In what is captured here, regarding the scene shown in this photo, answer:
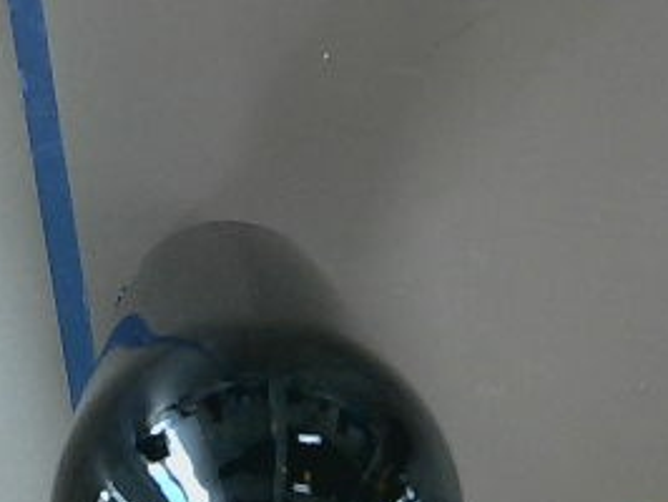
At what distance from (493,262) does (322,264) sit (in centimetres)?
5.5

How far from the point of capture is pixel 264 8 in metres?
0.35

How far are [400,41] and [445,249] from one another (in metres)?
0.07

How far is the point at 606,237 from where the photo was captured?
0.38m

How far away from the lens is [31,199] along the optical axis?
13.70 inches

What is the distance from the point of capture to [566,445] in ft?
1.31

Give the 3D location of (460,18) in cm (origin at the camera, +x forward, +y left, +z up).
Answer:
(35.8, -3.8, 7.0)

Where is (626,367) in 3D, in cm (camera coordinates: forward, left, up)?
(39.6, -9.5, -3.8)

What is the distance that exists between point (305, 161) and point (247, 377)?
0.18 meters

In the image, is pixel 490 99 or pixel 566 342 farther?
pixel 566 342

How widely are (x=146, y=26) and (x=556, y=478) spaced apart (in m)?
0.20

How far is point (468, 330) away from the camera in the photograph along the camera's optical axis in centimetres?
38.3

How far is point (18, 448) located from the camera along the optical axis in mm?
366

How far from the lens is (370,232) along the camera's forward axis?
0.37 meters

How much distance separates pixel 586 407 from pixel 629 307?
0.119 feet

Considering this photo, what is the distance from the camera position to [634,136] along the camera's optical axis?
0.38 metres

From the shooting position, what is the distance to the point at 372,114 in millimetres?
360

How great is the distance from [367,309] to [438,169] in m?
0.05

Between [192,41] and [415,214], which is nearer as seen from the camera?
[192,41]

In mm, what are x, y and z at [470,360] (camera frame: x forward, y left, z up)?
(386, -44, -35)

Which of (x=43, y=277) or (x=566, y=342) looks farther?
(x=566, y=342)
